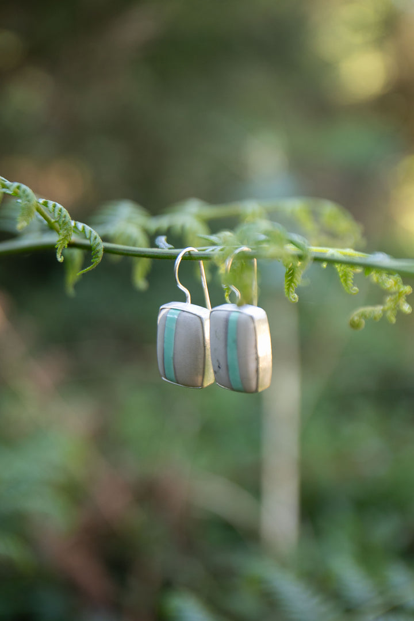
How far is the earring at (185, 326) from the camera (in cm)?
22.9
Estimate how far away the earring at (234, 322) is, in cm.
22.0
